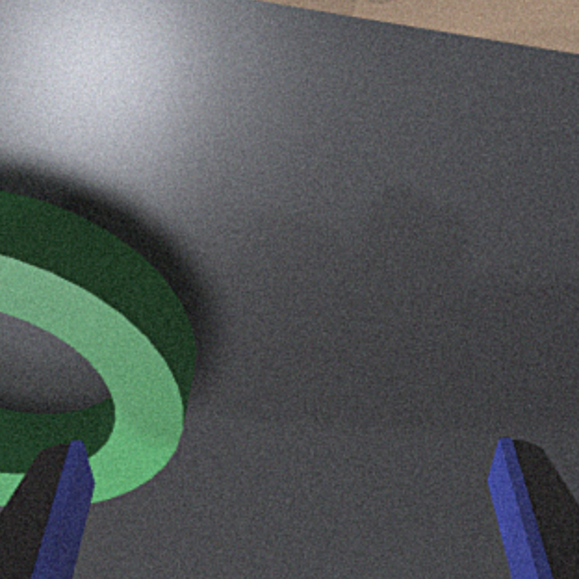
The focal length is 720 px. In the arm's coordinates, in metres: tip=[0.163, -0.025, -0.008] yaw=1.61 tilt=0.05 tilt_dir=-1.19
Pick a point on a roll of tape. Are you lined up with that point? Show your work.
Roll of tape: at (21, 279)
Where the gripper would land: (309, 144)
Error right in the picture ≈ -0.070 m
Error up in the picture ≈ -0.027 m
Picture right, in the arm's axes = (cos(yaw), sin(yaw)) = (cos(1.61), sin(1.61)) = (-0.039, 0.999)
Picture up, in the arm's axes = (-sin(yaw), cos(yaw)) = (-0.999, -0.039)
Move = error right * picture right + error up * picture up = -0.070 * (-0.039, 0.999) + (-0.027) * (-0.999, -0.039) = (0.030, -0.069) m
New position = tip + move = (0.163, -0.025) + (0.030, -0.069) = (0.193, -0.094) m
Distance to move = sqrt(0.030^2 + (-0.069)^2) = 0.075 m
Lined up (within 0.02 m)? 0.075 >= 0.02, so no
